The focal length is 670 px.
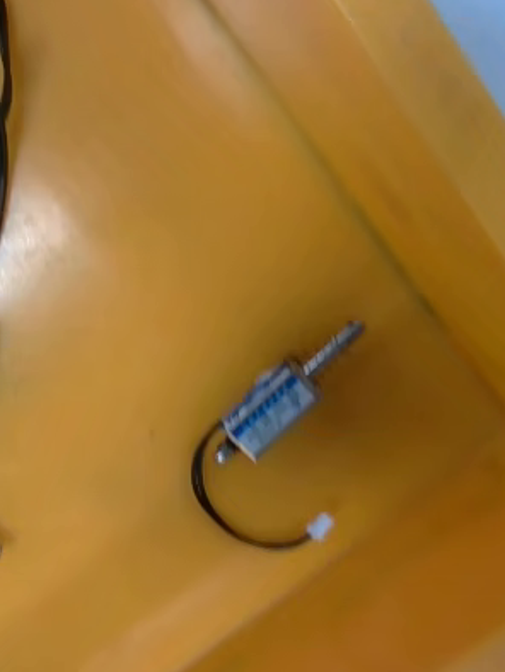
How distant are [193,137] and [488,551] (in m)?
0.149

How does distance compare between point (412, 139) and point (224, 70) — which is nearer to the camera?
point (412, 139)

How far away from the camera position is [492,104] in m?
0.140

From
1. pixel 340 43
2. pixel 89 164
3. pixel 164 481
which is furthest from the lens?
pixel 164 481

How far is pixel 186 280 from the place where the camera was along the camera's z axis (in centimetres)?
20.5

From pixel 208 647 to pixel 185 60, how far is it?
7.52 inches

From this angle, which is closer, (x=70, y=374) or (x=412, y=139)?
(x=412, y=139)

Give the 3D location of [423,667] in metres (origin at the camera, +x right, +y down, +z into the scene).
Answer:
(0.046, 0.089, 0.177)

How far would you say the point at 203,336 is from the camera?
0.208 metres

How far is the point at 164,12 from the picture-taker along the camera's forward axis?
0.190 meters

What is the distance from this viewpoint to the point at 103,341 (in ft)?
0.672

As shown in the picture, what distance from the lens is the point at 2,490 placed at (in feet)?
0.686

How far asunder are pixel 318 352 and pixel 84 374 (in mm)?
73

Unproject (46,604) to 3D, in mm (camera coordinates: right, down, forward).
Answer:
(-70, 92, 218)

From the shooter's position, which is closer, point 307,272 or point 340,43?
point 340,43

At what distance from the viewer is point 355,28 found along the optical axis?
13.5 cm

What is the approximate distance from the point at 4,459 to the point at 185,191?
10.1cm

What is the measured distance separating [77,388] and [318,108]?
10.7cm

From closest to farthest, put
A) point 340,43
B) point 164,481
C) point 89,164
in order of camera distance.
point 340,43 < point 89,164 < point 164,481

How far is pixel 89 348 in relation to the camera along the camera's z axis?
0.204 meters

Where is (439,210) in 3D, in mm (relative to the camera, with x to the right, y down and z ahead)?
(42, -28, 159)

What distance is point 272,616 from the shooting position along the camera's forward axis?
9.05 inches

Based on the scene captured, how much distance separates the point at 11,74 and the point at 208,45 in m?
0.056
